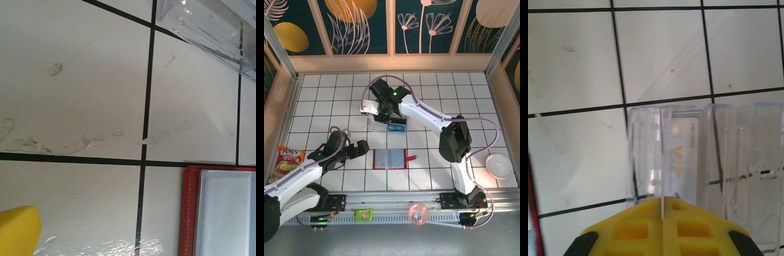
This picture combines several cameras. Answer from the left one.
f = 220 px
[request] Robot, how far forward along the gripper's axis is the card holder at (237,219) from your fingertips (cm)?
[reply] 6.5 centimetres.
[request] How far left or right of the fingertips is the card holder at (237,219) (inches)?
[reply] Right 2.9 inches.
